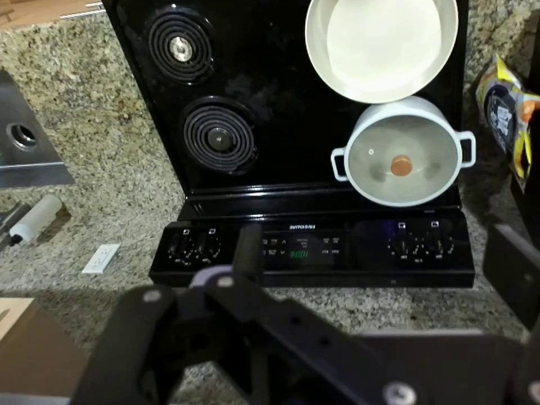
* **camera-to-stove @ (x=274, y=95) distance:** 975mm
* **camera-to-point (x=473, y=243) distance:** 991mm
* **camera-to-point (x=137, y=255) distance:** 1216mm
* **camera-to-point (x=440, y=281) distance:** 845mm
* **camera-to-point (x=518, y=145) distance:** 720mm
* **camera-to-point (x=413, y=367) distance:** 84mm
